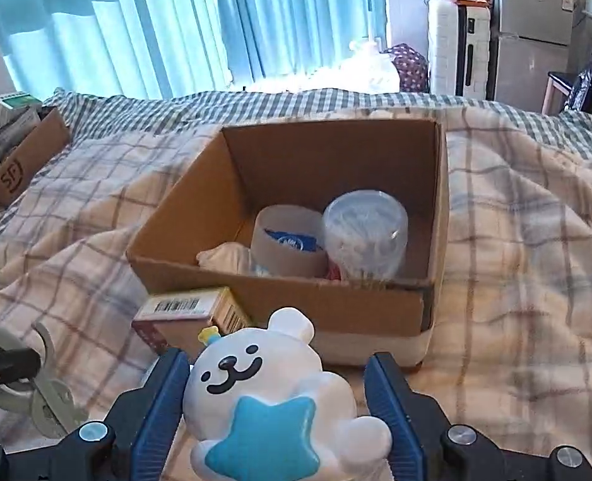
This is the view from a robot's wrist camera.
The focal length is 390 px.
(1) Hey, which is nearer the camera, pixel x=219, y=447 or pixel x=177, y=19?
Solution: It's pixel x=219, y=447.
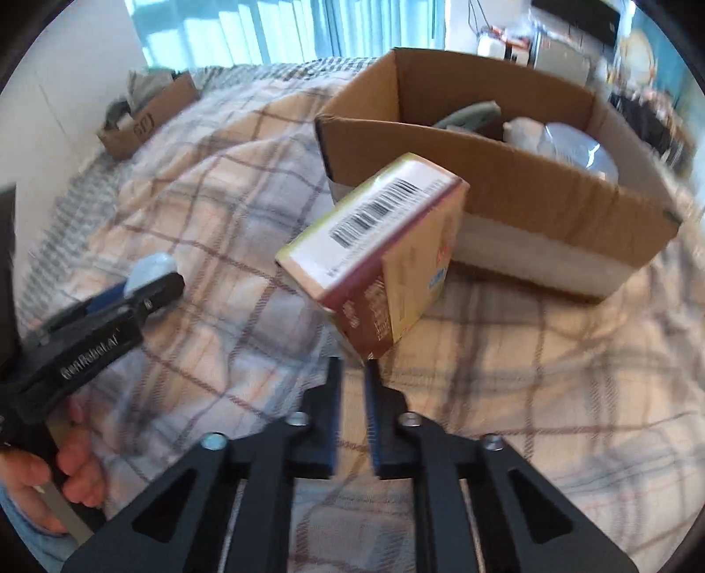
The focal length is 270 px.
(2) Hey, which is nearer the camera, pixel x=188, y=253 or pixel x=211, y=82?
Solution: It's pixel x=188, y=253.
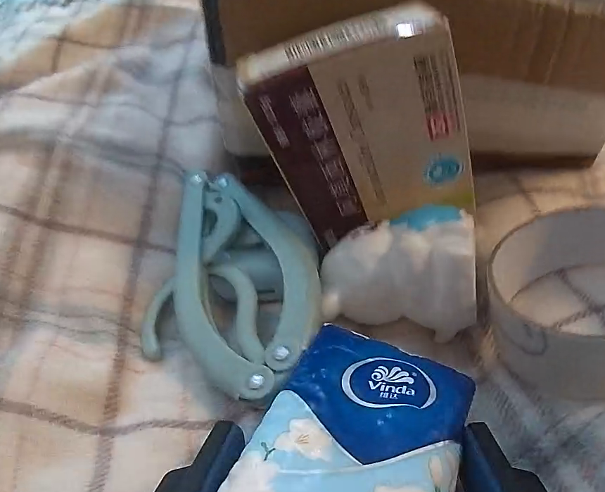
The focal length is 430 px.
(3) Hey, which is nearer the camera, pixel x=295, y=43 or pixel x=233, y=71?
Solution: It's pixel x=295, y=43.
